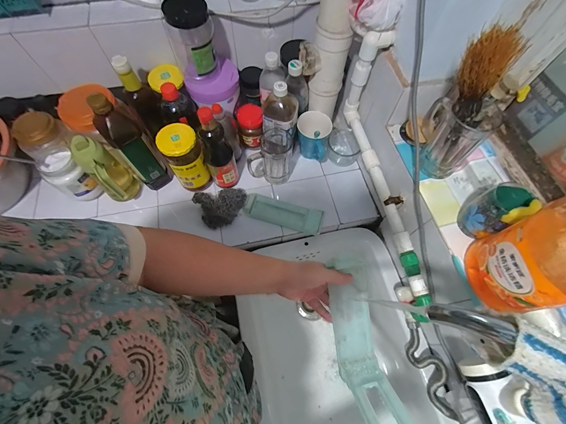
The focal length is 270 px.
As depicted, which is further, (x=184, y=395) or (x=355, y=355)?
(x=355, y=355)

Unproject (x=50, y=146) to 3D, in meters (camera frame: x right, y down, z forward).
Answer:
(-0.549, -0.155, 0.650)

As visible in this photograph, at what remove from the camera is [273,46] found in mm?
695

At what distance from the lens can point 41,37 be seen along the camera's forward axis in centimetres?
57.2

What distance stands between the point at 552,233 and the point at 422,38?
1.145 ft

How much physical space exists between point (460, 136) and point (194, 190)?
597 millimetres

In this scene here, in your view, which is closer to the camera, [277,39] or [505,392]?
[505,392]

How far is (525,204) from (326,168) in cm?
45.5

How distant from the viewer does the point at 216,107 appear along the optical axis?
1.994 ft

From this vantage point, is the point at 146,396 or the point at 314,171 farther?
the point at 314,171

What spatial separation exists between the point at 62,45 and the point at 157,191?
14.32 inches

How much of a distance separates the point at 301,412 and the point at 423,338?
366mm

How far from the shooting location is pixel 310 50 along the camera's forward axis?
57.8cm

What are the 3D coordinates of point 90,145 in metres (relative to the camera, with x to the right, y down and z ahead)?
(-0.401, -0.138, 0.574)

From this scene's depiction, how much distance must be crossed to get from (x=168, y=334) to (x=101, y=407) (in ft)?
0.249

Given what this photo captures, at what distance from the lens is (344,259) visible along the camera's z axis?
0.438 meters

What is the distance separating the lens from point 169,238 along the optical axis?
0.349 metres

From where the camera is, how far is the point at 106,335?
0.731 ft

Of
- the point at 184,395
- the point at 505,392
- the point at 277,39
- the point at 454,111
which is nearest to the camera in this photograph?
the point at 184,395

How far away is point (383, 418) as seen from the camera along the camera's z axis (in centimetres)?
72.8

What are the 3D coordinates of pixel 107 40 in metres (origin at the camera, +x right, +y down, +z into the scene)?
(-0.381, -0.371, 0.597)

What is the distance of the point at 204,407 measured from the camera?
0.267 m

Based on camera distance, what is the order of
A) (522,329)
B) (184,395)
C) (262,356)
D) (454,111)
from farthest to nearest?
1. (262,356)
2. (454,111)
3. (184,395)
4. (522,329)
